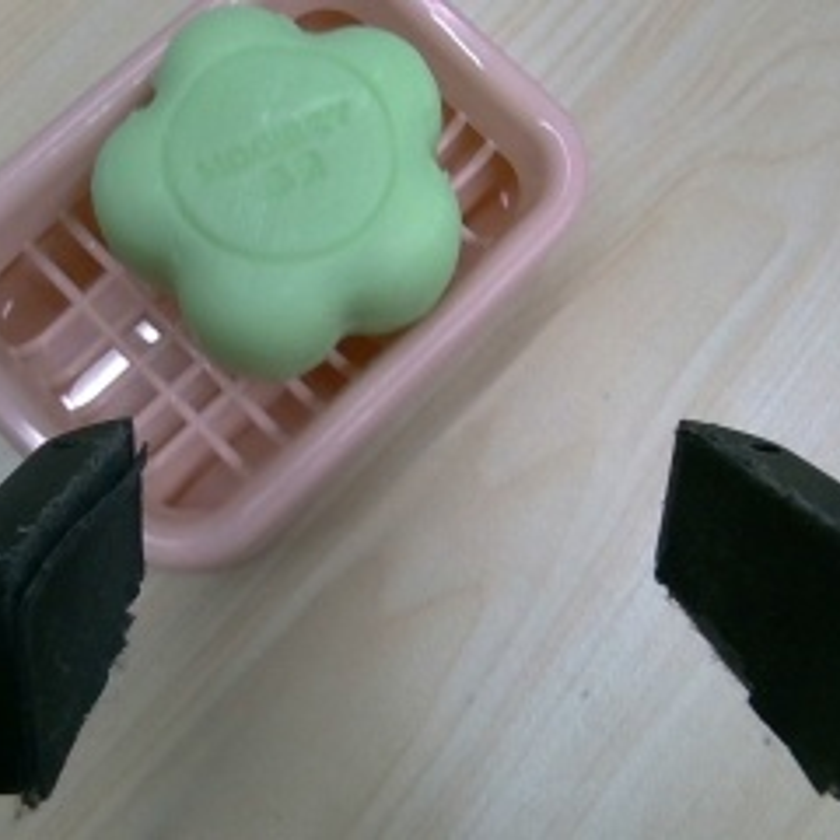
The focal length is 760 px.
The true width of the green flower-shaped soap @ (278, 208) is six centimetres.
As the crow flies, the pink rectangular plastic soap dish @ (54, 341) to the green flower-shaped soap @ (278, 208) is six centimetres.
